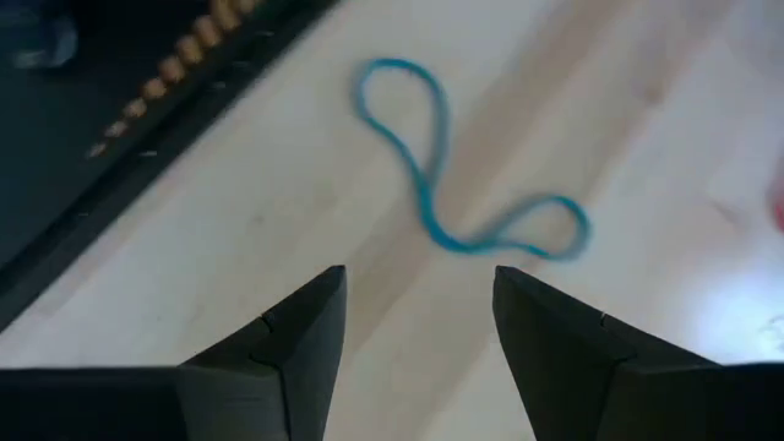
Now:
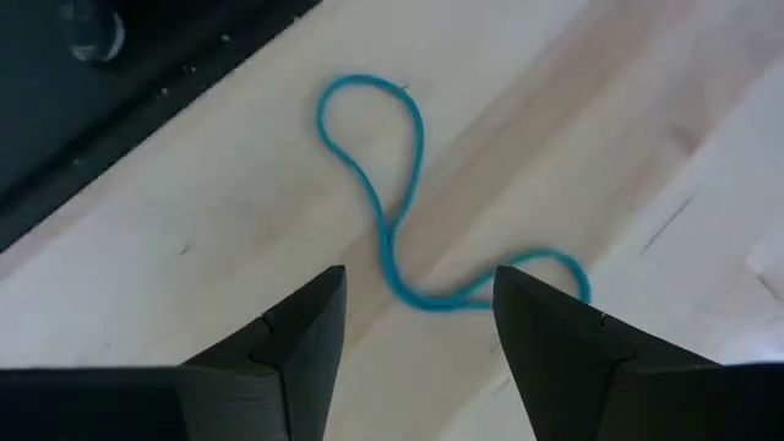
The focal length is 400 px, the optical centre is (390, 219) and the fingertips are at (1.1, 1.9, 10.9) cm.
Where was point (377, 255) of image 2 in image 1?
[417, 210]
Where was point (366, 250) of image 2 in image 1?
[408, 207]
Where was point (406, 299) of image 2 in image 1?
[444, 245]
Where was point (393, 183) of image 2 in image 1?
[425, 148]
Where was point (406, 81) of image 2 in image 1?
[427, 63]
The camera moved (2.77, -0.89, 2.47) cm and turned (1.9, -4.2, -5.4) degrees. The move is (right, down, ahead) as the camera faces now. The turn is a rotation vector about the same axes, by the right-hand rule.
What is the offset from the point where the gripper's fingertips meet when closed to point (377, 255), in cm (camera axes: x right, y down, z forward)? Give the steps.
Match in image 1: (417, 210)
Lens distortion: small
Corrected for the turn = (417, 210) rotated by (-1.9, 4.2, 5.4) degrees = (447, 227)
Shift in x = 447 - 377 = 70 px
Pixels from centre = 447 - 390 = 57 px
Depth = (focal length · move right - pixels from centre · move ahead) / shift = (400 · 2.77 - 57 · 2.47) / 70 = (1108 - 140.79) / 70 = 967.21 / 70 = 13.8 cm
Right of the camera = (x - centre x) · depth / focal length = (377 - 390) · 13.8 / 400 = -0.4 cm
Down from the camera = (y - centre y) · depth / focal length = (255 - 219) · 13.8 / 400 = 1.2 cm
From the fingertips = (right, down, depth) - fingertips = (-0.4, 1.2, 13.8) - (1.1, 1.9, 10.9) = (-1.5, -0.7, 2.9) cm
If I closed now, would that point be between the fingertips? no
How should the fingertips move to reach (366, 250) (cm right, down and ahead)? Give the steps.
Match in image 1: (408, 207)
Lens distortion: small
Corrected for the turn = (408, 207) rotated by (-1.9, 4.2, 5.4) degrees = (438, 223)
Shift in x = 438 - 366 = 72 px
Pixels from centre = 438 - 390 = 48 px
Depth = (focal length · move right - pixels from centre · move ahead) / shift = (400 · 2.77 - 48 · 2.47) / 72 = (1108 - 118.56) / 72 = 989.44 / 72 = 13.7 cm
Right of the camera = (x - centre x) · depth / focal length = (366 - 390) · 13.7 / 400 = -0.8 cm
Down from the camera = (y - centre y) · depth / focal length = (250 - 219) · 13.7 / 400 = 1.1 cm
From the fingertips = (right, down, depth) - fingertips = (-0.8, 1.1, 13.7) - (1.1, 1.9, 10.9) = (-1.9, -0.8, 2.8) cm
If I closed now, would that point be between the fingertips? no
